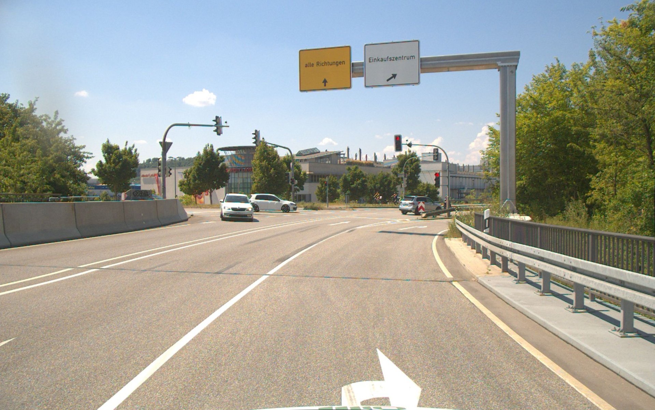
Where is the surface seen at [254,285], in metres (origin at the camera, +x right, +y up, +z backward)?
(-1.42, -1.44, -9.98)

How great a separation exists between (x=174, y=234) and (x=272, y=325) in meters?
15.4

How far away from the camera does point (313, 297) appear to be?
29.0 ft

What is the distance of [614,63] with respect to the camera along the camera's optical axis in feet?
57.8

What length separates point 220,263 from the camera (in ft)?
43.2

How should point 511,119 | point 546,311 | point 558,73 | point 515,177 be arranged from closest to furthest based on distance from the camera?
point 546,311 → point 511,119 → point 558,73 → point 515,177

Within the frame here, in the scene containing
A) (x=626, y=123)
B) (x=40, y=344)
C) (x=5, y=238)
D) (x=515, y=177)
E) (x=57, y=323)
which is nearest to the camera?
(x=40, y=344)

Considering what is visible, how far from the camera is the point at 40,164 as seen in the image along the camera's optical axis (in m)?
25.6

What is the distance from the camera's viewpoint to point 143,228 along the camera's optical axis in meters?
23.6

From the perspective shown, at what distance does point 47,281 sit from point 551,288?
8.81 m

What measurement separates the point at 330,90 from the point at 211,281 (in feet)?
60.2

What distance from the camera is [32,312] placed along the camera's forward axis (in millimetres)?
7189

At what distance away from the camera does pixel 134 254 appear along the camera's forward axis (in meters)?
14.3

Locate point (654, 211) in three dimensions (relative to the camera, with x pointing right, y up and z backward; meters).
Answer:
(8.58, -0.26, -14.71)

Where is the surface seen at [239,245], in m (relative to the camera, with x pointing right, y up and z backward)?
(-2.97, -1.33, -17.45)

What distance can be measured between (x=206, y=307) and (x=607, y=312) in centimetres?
539

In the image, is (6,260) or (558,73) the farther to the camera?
(558,73)

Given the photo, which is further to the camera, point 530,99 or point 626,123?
point 530,99

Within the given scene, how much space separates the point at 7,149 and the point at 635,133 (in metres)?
25.3

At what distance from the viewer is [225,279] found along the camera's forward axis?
10423 mm

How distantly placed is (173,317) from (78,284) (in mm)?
3432

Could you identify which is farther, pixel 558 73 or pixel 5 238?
pixel 558 73

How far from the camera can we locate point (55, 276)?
10389 millimetres
